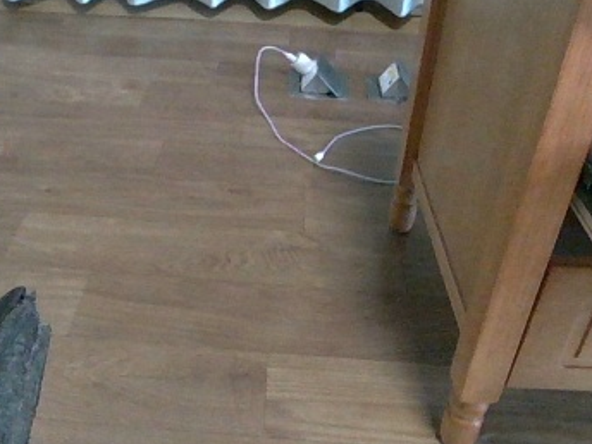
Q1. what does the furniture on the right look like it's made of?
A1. It looks like it's made of wood.

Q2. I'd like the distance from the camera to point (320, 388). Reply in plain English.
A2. I'd say 78.2 cm.

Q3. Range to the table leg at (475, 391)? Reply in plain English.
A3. 65.3 cm or so.

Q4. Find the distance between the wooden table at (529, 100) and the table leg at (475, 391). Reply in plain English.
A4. roughly 28.8 cm

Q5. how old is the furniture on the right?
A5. Can't tell from the photo.

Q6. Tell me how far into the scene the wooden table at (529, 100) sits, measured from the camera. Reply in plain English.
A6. The wooden table at (529, 100) sits about 49.8 cm away.

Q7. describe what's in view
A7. A wood-look floor with a piece of brown furniture on turned legs at right, a white cord plugged into a pop-up floor outlet with a second outlet beside it, wavy pale material along the top edge and a dark grey object at lower left.

